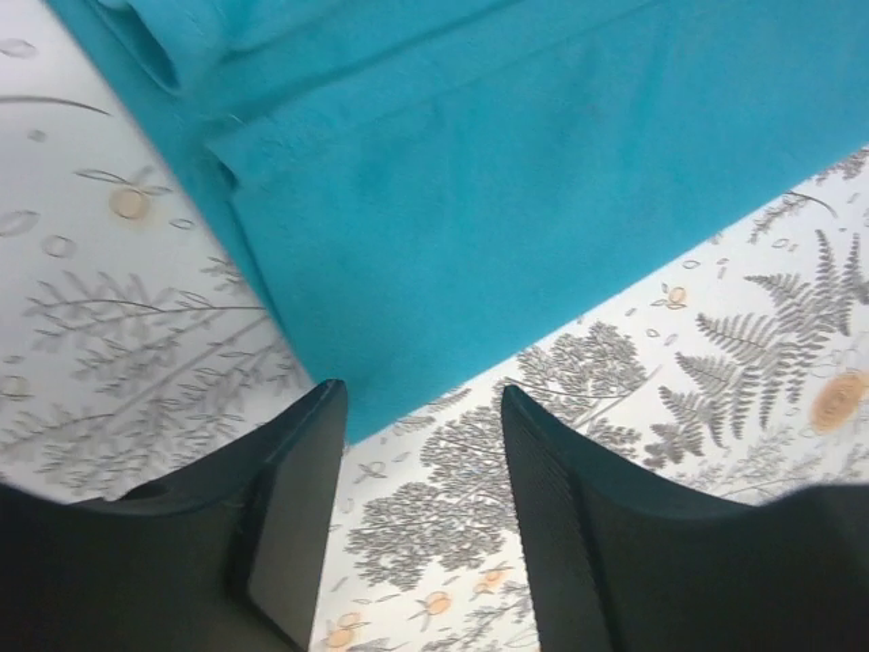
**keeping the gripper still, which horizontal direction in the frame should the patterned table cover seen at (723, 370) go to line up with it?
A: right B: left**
B: left

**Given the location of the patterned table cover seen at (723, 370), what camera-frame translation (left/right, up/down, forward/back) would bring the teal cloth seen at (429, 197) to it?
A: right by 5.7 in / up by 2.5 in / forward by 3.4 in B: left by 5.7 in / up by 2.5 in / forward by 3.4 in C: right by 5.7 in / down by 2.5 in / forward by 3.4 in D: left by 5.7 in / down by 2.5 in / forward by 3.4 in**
C: right by 5.7 in / down by 2.5 in / forward by 3.4 in

